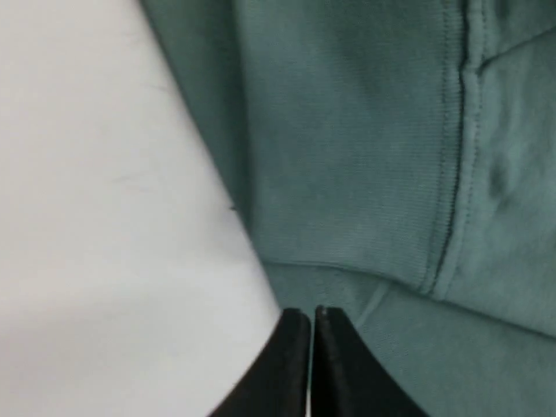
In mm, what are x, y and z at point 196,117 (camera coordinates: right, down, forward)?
(-23, -26, 150)

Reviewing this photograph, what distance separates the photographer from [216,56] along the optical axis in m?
0.145

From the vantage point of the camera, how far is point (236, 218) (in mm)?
156

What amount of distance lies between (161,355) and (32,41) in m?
0.103

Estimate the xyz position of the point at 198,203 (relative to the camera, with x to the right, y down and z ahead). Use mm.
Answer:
(-23, -1, 157)

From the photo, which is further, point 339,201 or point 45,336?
point 45,336

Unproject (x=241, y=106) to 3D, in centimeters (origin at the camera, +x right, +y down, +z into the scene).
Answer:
(-1.0, -2.9, 14.9)

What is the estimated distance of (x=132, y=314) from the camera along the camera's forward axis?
172 millimetres

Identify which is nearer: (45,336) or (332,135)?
(332,135)

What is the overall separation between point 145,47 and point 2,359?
12.1 cm

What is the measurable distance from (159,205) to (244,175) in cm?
2.8

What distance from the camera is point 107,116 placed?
154mm

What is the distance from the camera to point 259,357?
9.2cm

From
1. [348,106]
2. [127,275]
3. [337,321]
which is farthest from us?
[127,275]

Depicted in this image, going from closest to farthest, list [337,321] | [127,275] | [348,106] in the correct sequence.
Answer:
[337,321]
[348,106]
[127,275]

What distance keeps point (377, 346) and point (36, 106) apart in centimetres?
12.9

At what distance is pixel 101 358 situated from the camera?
17.9cm

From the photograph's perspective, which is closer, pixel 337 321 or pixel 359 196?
pixel 337 321

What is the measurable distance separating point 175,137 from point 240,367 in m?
0.076

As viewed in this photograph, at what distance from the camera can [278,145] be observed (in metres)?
0.147

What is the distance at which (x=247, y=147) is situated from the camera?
0.499ft

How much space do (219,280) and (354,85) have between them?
71 millimetres

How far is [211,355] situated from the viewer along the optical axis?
6.72 inches
